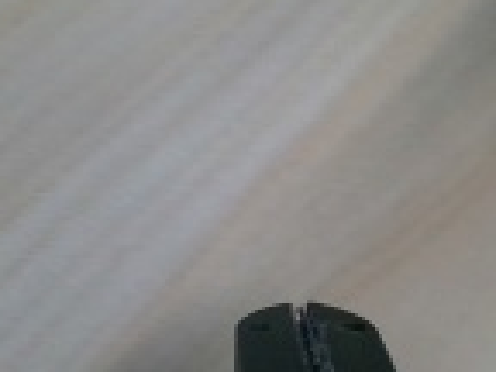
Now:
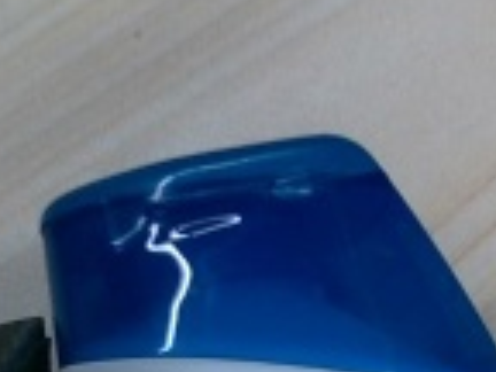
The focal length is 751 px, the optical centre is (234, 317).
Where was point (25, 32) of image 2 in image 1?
out of view
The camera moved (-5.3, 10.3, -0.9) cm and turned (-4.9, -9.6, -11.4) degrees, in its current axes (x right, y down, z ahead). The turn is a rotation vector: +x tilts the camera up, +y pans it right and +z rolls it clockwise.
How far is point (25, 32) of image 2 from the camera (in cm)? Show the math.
In image 1: out of view, so can't triangulate
Estimated depth ≈ 12.3 cm
